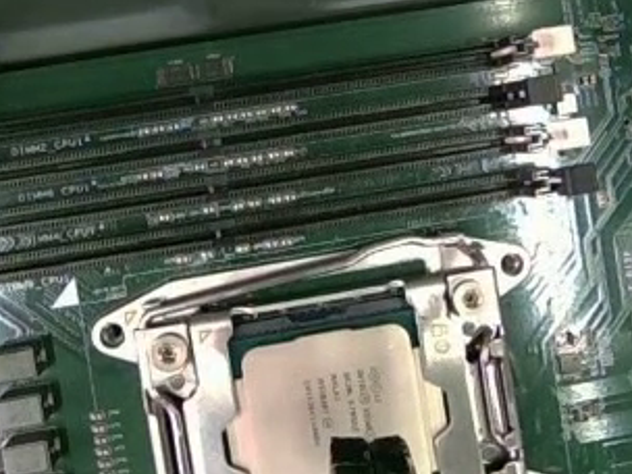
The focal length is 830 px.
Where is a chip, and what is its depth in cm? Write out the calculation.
Pixel: (352, 381)
Edges: (231, 432), (442, 408)
Span in the image = √((442 - 231)² + (432 - 408)²) = 212 px
Actual span ≈ 4.8 cm
Depth = focal length × actual span / span in the image = 830 × 4.8 / 212 = 18.8 cm
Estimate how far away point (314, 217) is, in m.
0.190
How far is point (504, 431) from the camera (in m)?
0.188
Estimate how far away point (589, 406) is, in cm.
19.6
